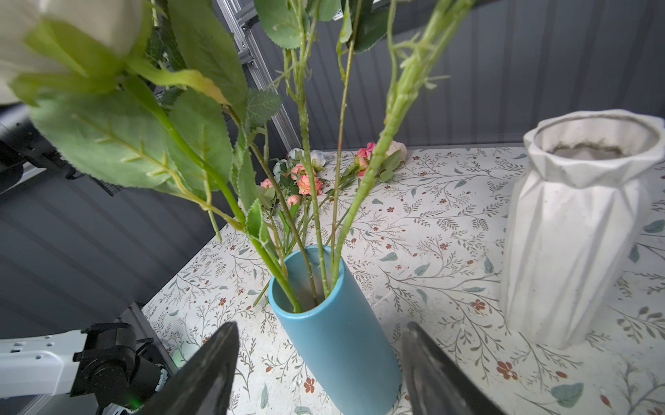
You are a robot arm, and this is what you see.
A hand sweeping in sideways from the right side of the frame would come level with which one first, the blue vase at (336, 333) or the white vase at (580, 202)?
the white vase

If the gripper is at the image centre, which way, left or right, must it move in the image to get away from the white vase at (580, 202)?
left

